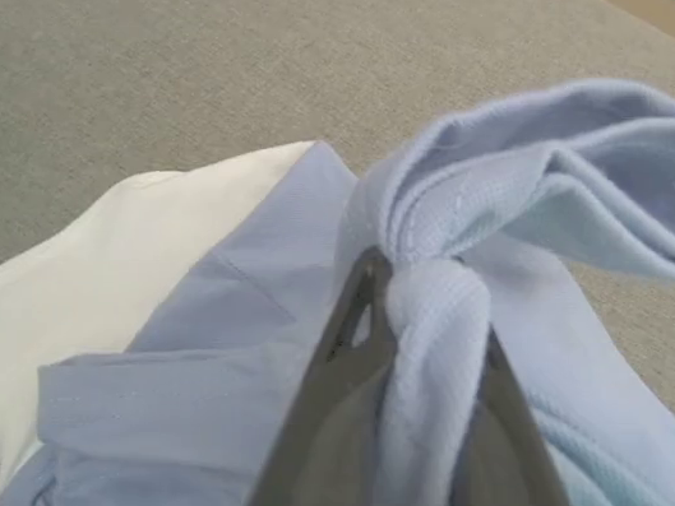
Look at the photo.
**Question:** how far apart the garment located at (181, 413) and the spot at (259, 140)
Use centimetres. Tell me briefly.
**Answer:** approx 13.9cm

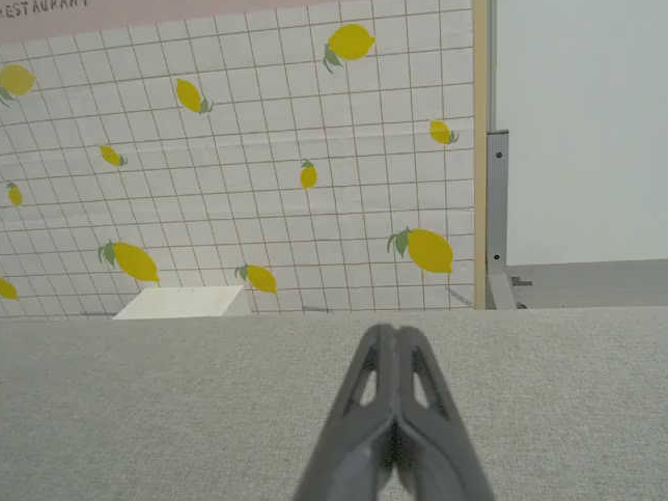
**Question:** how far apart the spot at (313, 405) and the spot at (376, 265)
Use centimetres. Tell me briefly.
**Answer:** approx 63.8cm

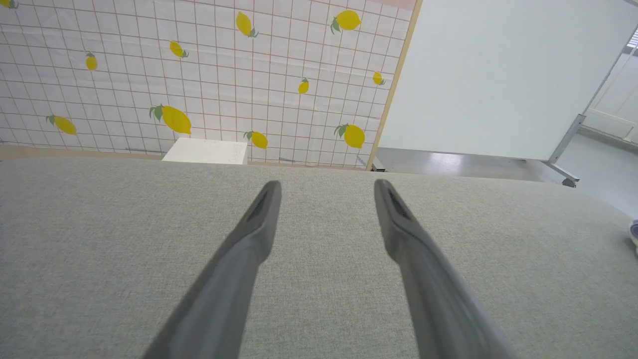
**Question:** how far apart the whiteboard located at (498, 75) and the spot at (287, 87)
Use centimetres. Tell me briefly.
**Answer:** approx 89.9cm

